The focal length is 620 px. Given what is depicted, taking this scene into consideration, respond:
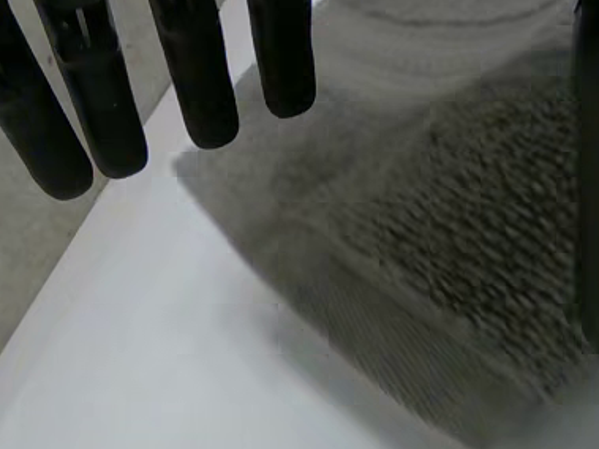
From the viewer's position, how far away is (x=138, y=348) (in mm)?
317

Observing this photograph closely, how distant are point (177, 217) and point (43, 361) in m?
0.173

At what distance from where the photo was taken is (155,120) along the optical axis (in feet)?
1.890

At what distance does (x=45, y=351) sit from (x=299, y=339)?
31.8 cm

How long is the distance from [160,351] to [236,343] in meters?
0.068

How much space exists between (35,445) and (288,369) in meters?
0.243

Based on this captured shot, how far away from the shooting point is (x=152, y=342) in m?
0.306

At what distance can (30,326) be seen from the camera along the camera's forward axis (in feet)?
1.787

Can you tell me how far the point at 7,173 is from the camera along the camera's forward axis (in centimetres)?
56.5

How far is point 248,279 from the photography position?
0.262 meters

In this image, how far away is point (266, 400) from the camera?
8.15 inches

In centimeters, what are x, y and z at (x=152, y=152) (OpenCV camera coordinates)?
(-12.2, -5.9, 51.9)

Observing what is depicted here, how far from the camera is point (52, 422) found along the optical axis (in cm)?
36.2

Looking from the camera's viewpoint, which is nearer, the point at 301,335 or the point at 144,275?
the point at 301,335

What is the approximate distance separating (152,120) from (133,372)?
33.4 cm

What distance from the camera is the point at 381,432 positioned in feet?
0.535

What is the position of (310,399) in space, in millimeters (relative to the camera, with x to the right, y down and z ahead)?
(3, 55, 191)

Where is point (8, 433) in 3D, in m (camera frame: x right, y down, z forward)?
(-0.210, 0.151, 0.428)

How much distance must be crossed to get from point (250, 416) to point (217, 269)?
0.098 metres
